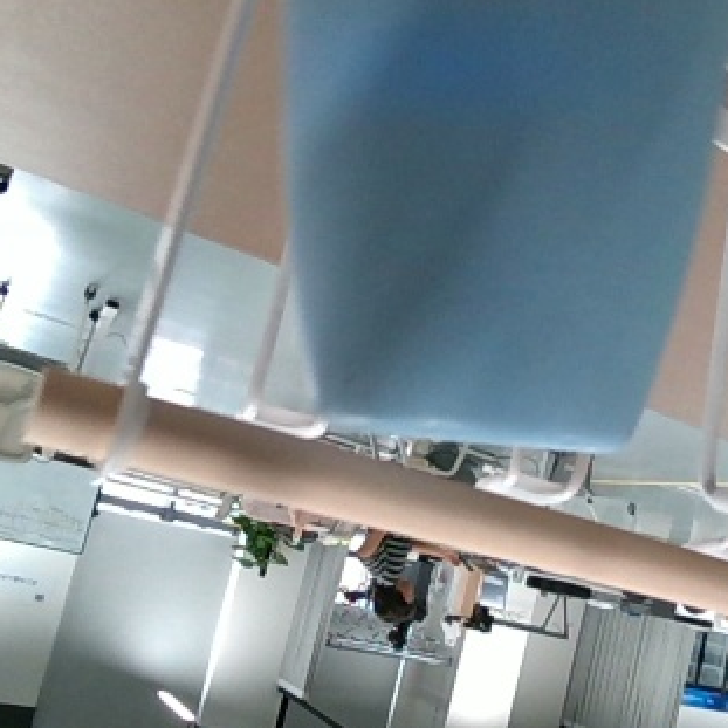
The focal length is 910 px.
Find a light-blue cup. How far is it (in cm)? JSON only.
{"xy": [499, 160], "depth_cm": 16.5}
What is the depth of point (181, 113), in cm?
41.9
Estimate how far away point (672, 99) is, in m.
0.164
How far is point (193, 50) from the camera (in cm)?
36.0
